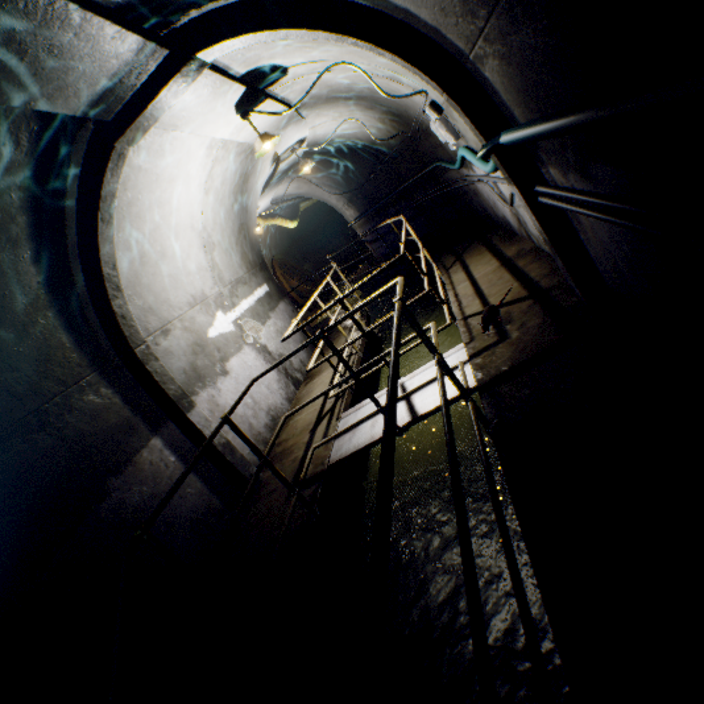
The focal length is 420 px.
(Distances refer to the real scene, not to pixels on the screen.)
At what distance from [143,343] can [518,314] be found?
4.17 metres

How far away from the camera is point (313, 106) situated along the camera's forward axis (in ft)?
25.3

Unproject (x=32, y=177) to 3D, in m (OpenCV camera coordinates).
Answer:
(-2.58, -1.41, 3.43)

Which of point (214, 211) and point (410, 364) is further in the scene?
point (410, 364)

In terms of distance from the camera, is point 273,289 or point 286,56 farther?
point 273,289

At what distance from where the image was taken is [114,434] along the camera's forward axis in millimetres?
4198

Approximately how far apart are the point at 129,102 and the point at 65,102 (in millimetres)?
626

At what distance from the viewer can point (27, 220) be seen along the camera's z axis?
3.54 m

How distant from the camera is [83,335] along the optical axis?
428 cm

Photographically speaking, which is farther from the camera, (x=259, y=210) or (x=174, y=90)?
(x=259, y=210)

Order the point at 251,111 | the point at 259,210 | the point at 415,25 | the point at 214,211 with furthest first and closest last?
the point at 259,210
the point at 214,211
the point at 251,111
the point at 415,25

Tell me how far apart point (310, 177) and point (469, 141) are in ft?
25.9

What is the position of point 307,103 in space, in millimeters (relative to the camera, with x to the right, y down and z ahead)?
(-763, -4312, 7396)

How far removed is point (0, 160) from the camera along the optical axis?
3089 millimetres

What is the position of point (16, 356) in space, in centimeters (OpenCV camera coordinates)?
(-283, 4, 356)

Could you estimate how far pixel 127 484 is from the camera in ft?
13.3

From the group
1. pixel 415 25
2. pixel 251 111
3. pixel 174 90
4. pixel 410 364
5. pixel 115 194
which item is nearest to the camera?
pixel 415 25

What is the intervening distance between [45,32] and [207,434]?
12.4 ft

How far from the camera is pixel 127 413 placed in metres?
4.45

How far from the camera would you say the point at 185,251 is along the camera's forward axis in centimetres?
630

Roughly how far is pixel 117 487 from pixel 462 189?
8100 millimetres

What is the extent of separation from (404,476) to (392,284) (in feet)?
8.87

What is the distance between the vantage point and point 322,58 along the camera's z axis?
506cm
